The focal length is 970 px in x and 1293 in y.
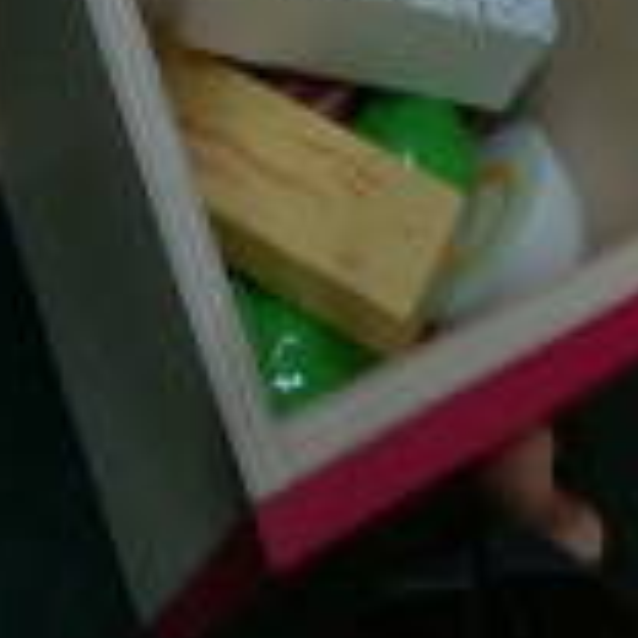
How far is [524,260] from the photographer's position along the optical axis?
188 mm

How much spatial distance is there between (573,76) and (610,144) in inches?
0.56

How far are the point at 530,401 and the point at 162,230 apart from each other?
0.05 metres

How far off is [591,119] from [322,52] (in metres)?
0.06

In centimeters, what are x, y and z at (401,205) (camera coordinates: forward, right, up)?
(17.1, 1.5, 1.5)

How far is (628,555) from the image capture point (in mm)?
230

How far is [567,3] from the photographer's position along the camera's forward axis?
0.20m

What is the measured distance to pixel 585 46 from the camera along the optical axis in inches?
7.61

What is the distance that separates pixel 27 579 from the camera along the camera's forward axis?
189mm

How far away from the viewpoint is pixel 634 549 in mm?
231

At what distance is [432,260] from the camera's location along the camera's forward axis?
0.17 m

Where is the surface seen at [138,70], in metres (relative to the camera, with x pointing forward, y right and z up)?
(0.118, -0.021, 0.022)

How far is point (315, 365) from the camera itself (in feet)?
0.56

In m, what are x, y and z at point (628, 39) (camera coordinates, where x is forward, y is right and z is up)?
(0.183, 0.060, 0.041)

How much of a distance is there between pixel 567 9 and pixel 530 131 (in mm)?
20

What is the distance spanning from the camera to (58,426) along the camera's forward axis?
19.9 cm
